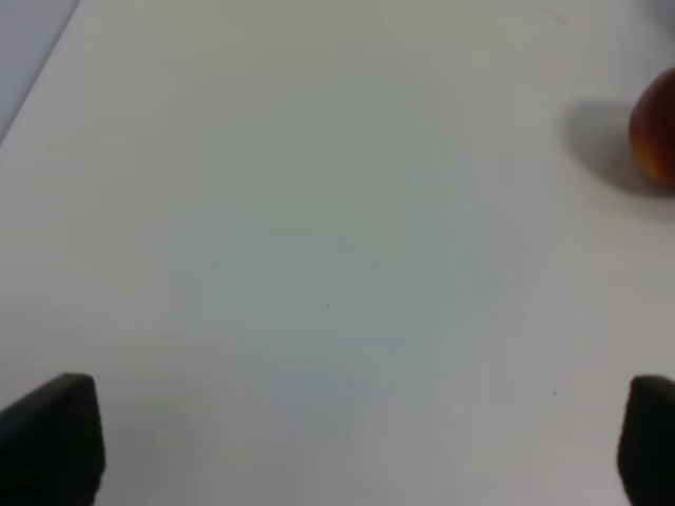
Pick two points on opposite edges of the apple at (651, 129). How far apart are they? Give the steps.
Real size ≈ 5.9 cm
Edge pixels: (651, 82), (651, 178)
Size in the image = 178 − 82 = 96 px
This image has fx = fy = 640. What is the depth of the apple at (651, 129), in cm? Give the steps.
Depth = focal length × real size ÷ size in the image = 640 × 5.9 ÷ 96 = 39.3 cm
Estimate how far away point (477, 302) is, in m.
0.380
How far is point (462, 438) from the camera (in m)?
0.340
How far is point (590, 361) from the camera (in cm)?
36.4
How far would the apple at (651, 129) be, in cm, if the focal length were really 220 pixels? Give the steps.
Depth = focal length × real size ÷ size in the image = 220 × 5.9 ÷ 96 = 13.5 cm
